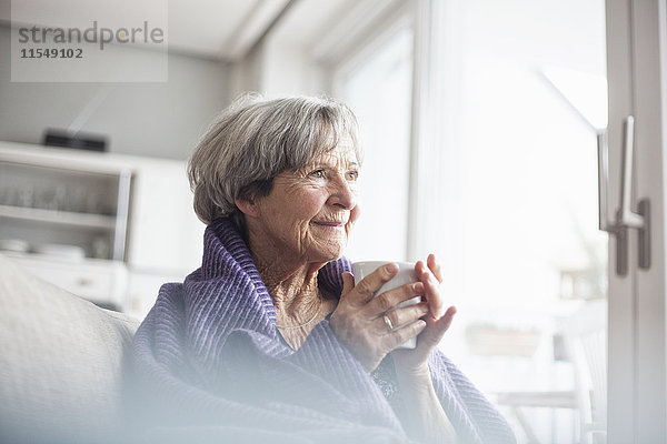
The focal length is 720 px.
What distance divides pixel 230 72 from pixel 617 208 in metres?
4.18

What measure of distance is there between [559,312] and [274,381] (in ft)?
11.6

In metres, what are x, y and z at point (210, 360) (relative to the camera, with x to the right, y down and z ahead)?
(-0.15, 0.17, 0.89)

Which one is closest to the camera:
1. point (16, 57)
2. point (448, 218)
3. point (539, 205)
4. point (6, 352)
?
point (6, 352)

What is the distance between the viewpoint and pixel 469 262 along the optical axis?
399cm

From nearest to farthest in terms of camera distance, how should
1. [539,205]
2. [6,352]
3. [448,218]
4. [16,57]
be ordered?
[6,352] → [448,218] → [539,205] → [16,57]

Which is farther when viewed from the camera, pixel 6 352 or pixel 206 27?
pixel 206 27

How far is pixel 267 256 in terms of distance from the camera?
118 cm

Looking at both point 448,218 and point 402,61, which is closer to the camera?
point 448,218

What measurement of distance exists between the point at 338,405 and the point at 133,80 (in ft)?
14.9

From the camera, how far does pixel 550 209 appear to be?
3.96m

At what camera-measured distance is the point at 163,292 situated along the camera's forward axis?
3.40ft

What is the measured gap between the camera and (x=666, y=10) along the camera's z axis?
144 cm

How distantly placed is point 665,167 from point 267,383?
3.08 feet

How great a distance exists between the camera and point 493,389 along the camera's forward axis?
418cm

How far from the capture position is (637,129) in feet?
4.76

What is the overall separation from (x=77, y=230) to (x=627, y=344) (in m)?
3.97

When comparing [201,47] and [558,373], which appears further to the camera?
[201,47]

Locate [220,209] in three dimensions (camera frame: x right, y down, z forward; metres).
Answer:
(-0.19, -0.02, 1.22)

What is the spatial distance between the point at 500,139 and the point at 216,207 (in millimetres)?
3056

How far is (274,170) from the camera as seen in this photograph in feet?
3.78

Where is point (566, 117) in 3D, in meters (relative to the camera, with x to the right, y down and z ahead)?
(1.18, -0.53, 3.63)

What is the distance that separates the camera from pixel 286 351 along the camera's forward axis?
3.02ft
